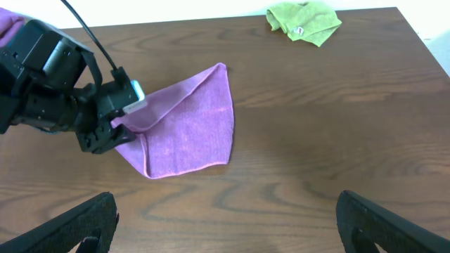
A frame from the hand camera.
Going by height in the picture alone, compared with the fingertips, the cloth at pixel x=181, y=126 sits higher.
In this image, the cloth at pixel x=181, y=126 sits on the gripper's left.
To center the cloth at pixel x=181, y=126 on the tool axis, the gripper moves 9 cm to the left and 14 cm down.
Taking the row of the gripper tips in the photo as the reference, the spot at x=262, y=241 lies below it.
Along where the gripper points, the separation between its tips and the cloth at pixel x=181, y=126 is 39 cm.
